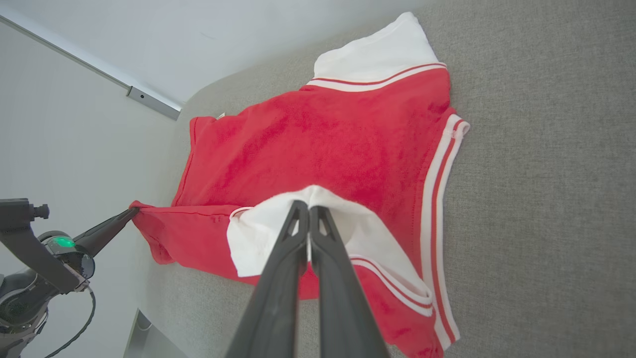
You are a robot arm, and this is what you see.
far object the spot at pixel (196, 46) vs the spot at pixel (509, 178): the spot at pixel (196, 46)
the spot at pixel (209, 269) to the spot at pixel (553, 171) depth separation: 15.2 cm
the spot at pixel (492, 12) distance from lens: 21.5 cm
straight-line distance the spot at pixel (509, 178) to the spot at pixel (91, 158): 107.8 cm
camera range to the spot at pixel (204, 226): 28.0 cm
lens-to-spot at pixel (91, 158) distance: 78.3 cm
